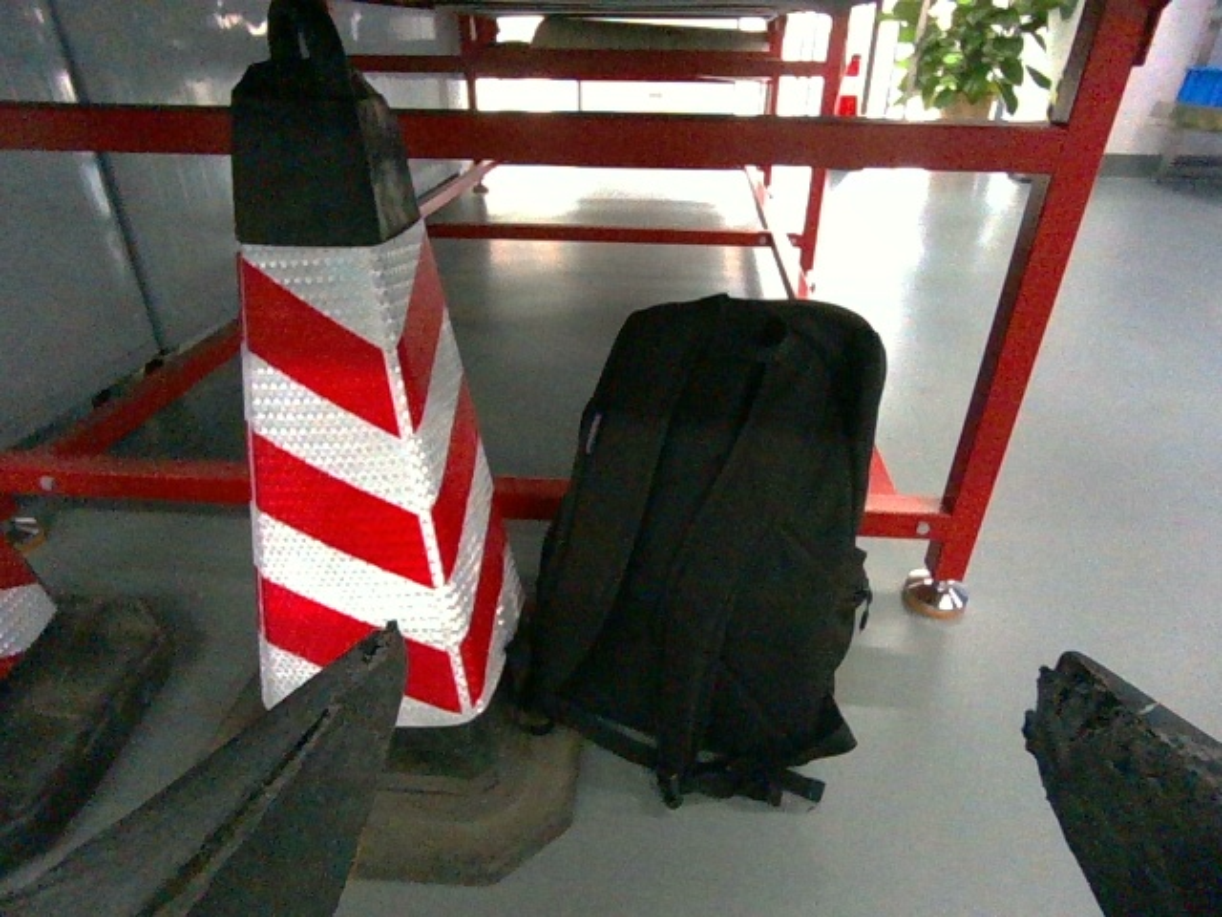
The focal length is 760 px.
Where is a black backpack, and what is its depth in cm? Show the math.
Pixel: (707, 533)
Edges: (674, 805), (727, 296)
Span in the image = √((727 − 674)² + (805 − 296)²) = 512 px
Real span ≈ 47.3 cm
Distance = focal length × real span / span in the image = 760 × 47.3 / 512 = 70.2 cm
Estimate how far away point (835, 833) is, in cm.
70.7
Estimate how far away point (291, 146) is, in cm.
48.8
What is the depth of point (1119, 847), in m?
0.08
